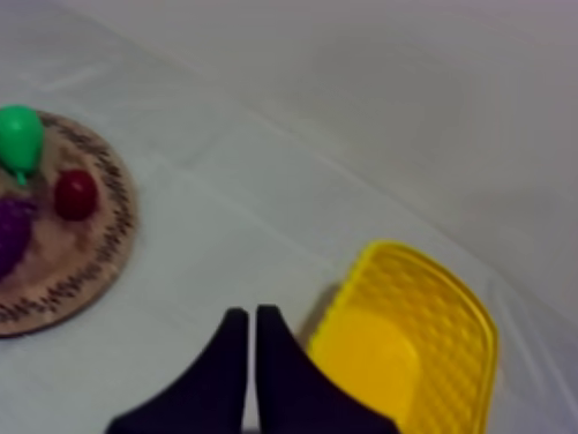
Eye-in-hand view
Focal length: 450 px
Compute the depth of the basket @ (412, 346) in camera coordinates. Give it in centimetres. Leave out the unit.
49.2

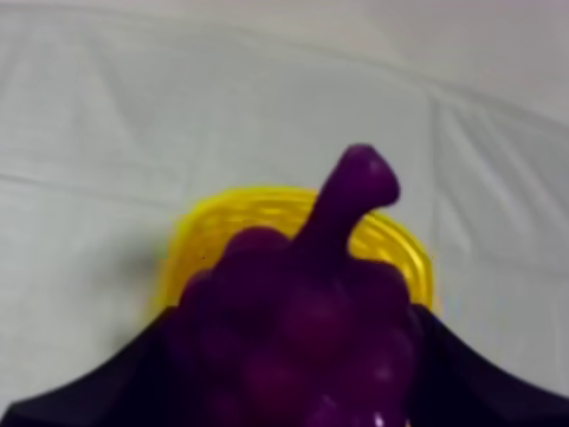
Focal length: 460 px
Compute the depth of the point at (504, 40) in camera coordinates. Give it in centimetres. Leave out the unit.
41.1

